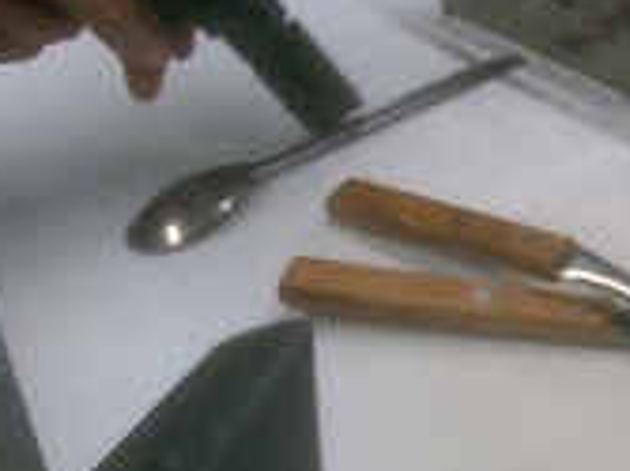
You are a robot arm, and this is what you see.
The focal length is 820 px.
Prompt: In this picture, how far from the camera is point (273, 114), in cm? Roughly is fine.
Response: 37 centimeters from the camera.

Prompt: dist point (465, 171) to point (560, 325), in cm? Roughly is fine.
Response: Around 10 centimeters, point to point.

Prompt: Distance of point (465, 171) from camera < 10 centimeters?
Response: no

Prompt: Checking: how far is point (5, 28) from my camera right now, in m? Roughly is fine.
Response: Approximately 0.30 meters.

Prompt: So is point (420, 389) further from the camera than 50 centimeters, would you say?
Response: no

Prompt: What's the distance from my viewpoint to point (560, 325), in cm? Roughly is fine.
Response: Around 22 centimeters.

